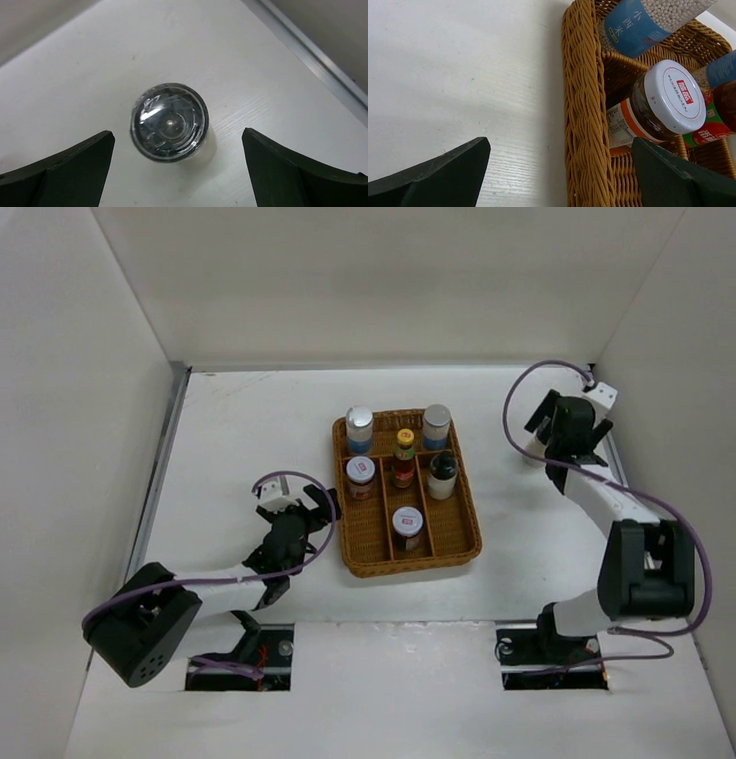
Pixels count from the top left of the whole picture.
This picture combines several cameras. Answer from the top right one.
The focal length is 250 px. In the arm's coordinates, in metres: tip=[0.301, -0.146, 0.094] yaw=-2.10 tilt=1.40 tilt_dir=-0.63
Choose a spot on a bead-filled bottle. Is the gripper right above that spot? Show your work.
Bead-filled bottle: at (656, 11)
Going straight down, the gripper lands at: (511, 174)
Offset right in the image: about 0.079 m
Offset up in the image: about 0.132 m
Image right, in the arm's axes = (cos(yaw), sin(yaw)) = (cos(-2.10), sin(-2.10)) = (-0.505, -0.863)
Image up, in the arm's axes = (-sin(yaw), cos(yaw)) = (0.863, -0.505)
Move = offset right * image right + offset up * image up = 0.079 * (-0.505, -0.863) + 0.132 * (0.863, -0.505) = (0.074, -0.135) m
Goal = tip + move = (0.301, -0.146) + (0.074, -0.135) = (0.375, -0.281) m
Length of the move = sqrt(0.074^2 + (-0.135)^2) = 0.154 m
Lined up (within 0.02 m)? 0.154 >= 0.02, so no
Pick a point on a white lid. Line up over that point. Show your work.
White lid: at (677, 95)
Going straight down, the gripper lands at: (511, 174)
Offset right in the image: about 0.090 m
Offset up in the image: about 0.049 m
Image right, in the arm's axes = (cos(yaw), sin(yaw)) = (cos(-2.10), sin(-2.10)) = (-0.505, -0.863)
Image up, in the arm's axes = (-sin(yaw), cos(yaw)) = (0.863, -0.505)
Move = offset right * image right + offset up * image up = 0.090 * (-0.505, -0.863) + 0.049 * (0.863, -0.505) = (-0.003, -0.102) m
Goal = tip + move = (0.301, -0.146) + (-0.003, -0.102) = (0.298, -0.248) m
Length of the move = sqrt((-0.003)^2 + (-0.102)^2) = 0.102 m
Lined up already (within 0.02 m)? 0.102 >= 0.02, so no
